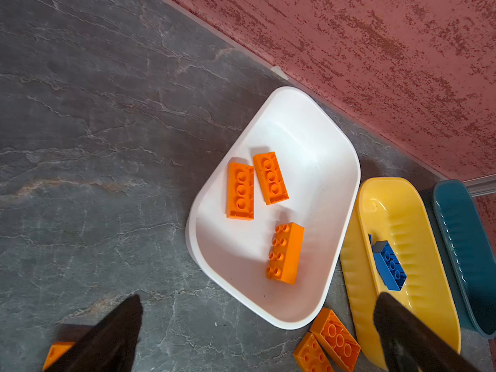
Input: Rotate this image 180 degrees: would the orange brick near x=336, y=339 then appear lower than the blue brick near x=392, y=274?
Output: No
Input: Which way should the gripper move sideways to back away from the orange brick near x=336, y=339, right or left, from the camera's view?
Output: Left
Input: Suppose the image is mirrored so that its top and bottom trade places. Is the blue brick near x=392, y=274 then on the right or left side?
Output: Right
